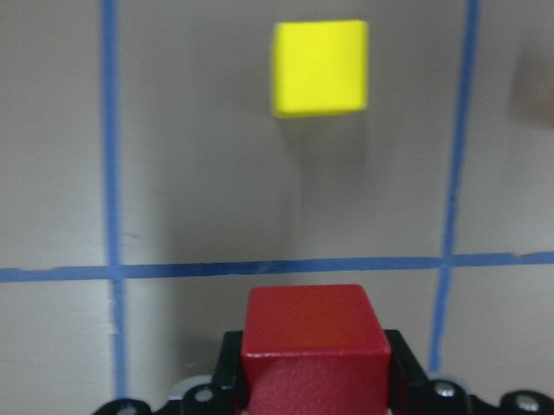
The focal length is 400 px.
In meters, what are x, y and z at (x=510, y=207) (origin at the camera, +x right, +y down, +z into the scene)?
(0.173, -0.002, 0.301)

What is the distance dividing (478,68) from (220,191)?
0.201 meters

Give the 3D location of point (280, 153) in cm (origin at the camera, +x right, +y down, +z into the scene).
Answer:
(0.1, -3.9, 28.0)

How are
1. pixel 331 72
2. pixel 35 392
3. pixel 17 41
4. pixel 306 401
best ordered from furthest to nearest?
1. pixel 35 392
2. pixel 17 41
3. pixel 331 72
4. pixel 306 401

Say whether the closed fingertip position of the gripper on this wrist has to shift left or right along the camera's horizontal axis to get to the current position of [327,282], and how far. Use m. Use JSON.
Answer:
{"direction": "right", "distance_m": 0.023}

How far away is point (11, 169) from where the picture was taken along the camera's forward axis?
0.266m

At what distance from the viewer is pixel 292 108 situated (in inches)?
8.96

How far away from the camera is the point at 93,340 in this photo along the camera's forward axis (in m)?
0.289

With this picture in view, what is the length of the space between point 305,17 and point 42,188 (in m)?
0.210

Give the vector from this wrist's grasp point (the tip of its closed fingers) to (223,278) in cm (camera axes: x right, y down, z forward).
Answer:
(-5.3, -0.7, 13.0)

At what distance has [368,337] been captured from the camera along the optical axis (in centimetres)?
13.4

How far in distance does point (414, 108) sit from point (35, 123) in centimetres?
25.6

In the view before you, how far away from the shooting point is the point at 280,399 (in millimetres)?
132

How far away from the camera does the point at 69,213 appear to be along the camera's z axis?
0.897 feet

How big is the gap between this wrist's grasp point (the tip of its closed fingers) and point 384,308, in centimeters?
16.0

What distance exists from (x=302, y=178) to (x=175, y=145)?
0.090 meters

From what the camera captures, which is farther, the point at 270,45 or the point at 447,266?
the point at 447,266

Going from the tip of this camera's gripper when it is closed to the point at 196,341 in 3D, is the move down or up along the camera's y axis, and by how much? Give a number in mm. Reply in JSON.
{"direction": "down", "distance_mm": 40}

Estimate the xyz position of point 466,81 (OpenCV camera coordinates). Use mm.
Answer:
(132, -90, 283)

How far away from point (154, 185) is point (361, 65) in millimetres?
155

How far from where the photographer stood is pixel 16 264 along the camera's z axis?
27.6 cm

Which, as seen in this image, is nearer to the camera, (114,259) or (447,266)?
(114,259)

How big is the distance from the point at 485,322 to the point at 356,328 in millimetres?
226

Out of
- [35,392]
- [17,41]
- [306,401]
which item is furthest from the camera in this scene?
[35,392]

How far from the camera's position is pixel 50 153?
0.874ft

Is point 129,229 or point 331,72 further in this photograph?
point 129,229

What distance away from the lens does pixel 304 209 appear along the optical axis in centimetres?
28.7
